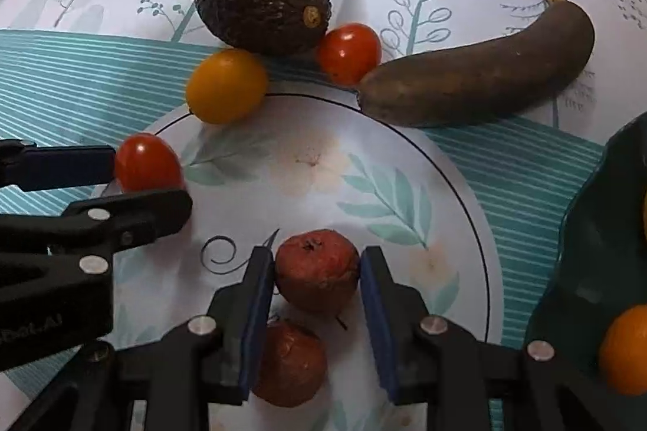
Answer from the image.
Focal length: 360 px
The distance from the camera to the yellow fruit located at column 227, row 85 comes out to 14 centimeters.
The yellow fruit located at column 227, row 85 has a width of 4 centimeters.
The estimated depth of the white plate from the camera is 15 centimeters.
